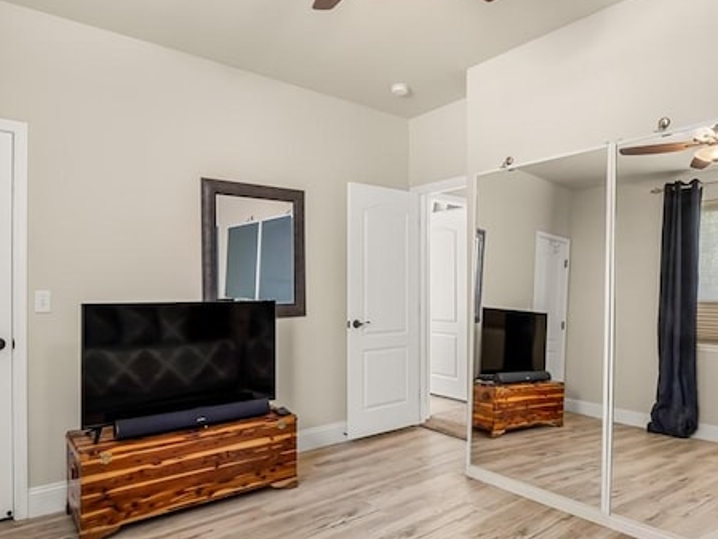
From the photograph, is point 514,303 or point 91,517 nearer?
point 91,517

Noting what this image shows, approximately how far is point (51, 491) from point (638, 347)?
3.33 metres

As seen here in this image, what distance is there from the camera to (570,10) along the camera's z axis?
2.91 meters

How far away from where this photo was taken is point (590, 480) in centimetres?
283

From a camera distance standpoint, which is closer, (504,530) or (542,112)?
(504,530)

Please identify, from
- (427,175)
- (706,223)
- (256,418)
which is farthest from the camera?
(427,175)

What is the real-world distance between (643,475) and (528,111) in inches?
87.1

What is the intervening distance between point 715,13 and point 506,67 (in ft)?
3.94

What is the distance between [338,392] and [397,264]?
1180 mm

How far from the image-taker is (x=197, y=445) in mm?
2833

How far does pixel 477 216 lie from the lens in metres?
3.50

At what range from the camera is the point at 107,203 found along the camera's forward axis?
317 centimetres

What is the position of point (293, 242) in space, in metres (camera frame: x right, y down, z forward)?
(-0.49, -0.20, 3.93)

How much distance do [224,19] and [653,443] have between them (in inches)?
131

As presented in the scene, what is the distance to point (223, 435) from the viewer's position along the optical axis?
293 centimetres

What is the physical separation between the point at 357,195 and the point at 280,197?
0.65 meters

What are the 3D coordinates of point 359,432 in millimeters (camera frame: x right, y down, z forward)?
(1, 1334, 4177)

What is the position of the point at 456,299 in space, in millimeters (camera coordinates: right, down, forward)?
(1053, 333, 5545)

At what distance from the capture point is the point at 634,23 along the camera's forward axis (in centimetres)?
277

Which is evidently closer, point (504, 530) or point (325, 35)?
point (504, 530)

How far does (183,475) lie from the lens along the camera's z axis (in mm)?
2773

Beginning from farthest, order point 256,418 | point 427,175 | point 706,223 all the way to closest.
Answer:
1. point 427,175
2. point 256,418
3. point 706,223

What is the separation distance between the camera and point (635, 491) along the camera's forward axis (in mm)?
2650
